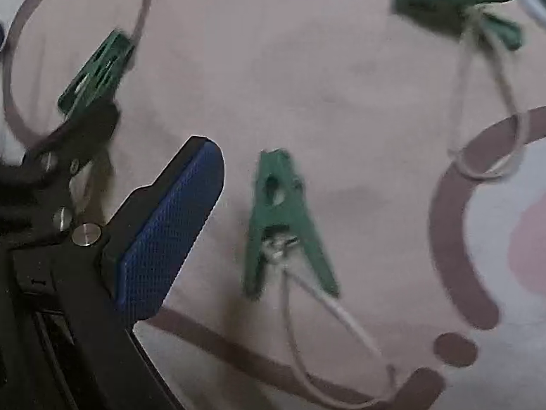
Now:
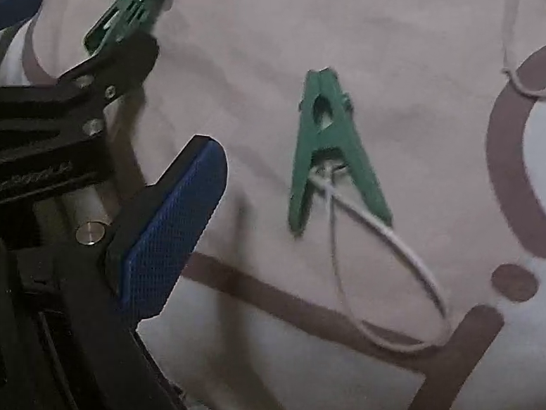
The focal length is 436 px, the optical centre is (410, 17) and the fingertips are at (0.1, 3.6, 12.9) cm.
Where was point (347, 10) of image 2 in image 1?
[301, 85]
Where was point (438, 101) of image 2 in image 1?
[385, 179]
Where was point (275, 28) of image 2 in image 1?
[232, 100]
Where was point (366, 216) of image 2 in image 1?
[314, 288]
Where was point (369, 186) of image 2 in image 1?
[317, 259]
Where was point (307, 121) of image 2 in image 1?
[259, 198]
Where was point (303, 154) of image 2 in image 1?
[256, 228]
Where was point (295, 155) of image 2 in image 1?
[249, 227]
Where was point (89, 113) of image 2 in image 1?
[54, 195]
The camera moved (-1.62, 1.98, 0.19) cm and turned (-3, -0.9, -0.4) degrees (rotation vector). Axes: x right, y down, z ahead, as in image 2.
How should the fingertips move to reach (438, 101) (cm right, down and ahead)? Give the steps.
Same point in image 1: (385, 179)
Lens distortion: too large to triangulate
Depth ≈ 13.9 cm
Right of the camera = (x − centre x) × depth ÷ focal length = (438 − 410) × 13.9 ÷ 436 = 0.9 cm
Down from the camera = (y − centre y) × depth ÷ focal length = (101 − 17) × 13.9 ÷ 436 = 2.7 cm
From the fingertips = (right, down, depth) − fingertips = (0.9, 2.7, 13.9) − (0.1, 3.6, 12.9) = (0.8, -0.9, 1.0) cm
Is that point where the fingertips would close? maybe
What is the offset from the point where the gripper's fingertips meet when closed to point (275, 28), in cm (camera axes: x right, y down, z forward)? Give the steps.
Same point in image 1: (232, 100)
Lens distortion: too large to triangulate
Depth ≈ 15.6 cm
Right of the camera ≈ -5.0 cm
Down from the camera ≈ 0.4 cm
From the fingertips = (right, down, depth) − fingertips = (-5.0, 0.4, 15.6) − (0.1, 3.6, 12.9) = (-5.1, -3.2, 2.7) cm
Is that point where the fingertips would close? no
